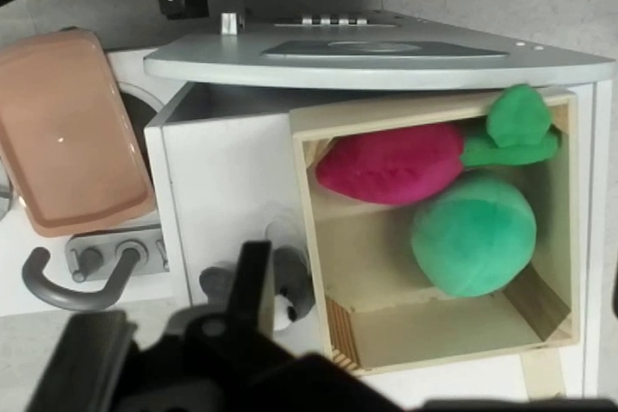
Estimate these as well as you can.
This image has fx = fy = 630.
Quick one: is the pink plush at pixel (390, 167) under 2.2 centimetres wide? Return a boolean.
False
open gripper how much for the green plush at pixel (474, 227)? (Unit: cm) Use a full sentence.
The green plush at pixel (474, 227) is approximately 6.5 centimetres in width.
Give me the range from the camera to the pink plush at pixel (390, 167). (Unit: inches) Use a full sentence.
The pink plush at pixel (390, 167) is at a depth of 12.0 inches.
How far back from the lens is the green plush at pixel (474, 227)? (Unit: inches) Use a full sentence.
The depth of the green plush at pixel (474, 227) is 12.2 inches.
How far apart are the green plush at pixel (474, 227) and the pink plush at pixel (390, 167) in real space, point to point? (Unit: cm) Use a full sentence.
Taking depth into account, the green plush at pixel (474, 227) and the pink plush at pixel (390, 167) are 5.1 centimetres apart.
